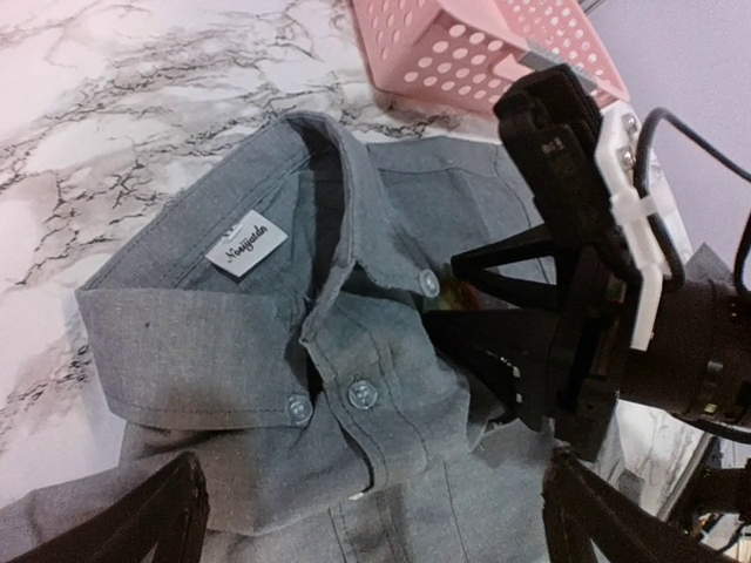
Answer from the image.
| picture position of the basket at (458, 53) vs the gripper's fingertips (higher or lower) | higher |
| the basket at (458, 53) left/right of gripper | right |
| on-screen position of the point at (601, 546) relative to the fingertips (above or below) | below |
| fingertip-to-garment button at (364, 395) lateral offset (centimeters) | left by 0.3 |
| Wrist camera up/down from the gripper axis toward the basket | up |
